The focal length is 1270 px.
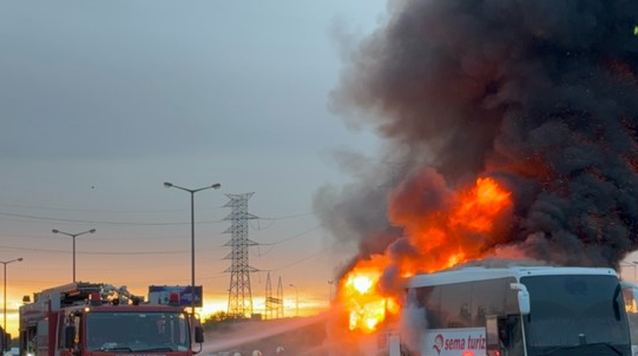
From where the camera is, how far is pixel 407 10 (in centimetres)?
4187

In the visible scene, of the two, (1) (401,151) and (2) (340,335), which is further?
(1) (401,151)

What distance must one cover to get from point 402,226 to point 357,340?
19.1ft

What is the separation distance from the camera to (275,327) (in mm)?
42973

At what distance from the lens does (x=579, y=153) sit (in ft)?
122

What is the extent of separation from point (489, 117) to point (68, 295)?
18.4 m

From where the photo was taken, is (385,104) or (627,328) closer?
(627,328)

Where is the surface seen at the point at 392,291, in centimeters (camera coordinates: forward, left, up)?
(3336, -192, -299)

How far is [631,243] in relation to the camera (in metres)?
38.0

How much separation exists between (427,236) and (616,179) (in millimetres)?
5910

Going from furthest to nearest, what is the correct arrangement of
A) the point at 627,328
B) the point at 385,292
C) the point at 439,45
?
the point at 439,45, the point at 385,292, the point at 627,328

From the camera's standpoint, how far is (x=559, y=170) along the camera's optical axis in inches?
1463

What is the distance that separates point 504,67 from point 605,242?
21.3ft

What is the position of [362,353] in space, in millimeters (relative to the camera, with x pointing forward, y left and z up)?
(34518, -1186, -4764)

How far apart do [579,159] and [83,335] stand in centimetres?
1766

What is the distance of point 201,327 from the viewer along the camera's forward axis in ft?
82.2

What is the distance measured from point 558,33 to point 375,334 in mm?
11143

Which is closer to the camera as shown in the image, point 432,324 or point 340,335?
point 432,324

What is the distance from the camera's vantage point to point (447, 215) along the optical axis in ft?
127

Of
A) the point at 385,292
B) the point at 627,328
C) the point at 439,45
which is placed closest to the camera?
the point at 627,328

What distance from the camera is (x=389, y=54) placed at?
138 ft

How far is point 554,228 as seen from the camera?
36.0 m

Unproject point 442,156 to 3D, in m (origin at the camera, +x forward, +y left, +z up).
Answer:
(42.28, -4.12, 0.73)
